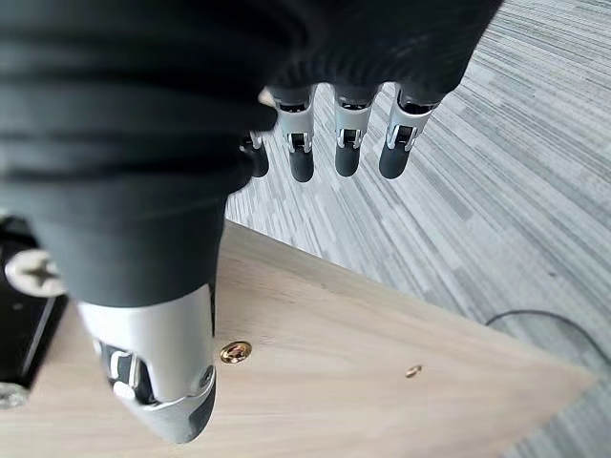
the point at [583, 136] depth from viewpoint: 67.2 centimeters
more distant: the point at [360, 378] or the point at [354, 25]: the point at [360, 378]
sensor-to-point at [321, 367] distance: 13.6 centimeters
the point at [195, 297] z distance from camera: 6.7 centimeters
viewer distance to the point at [400, 161]: 18.2 centimeters
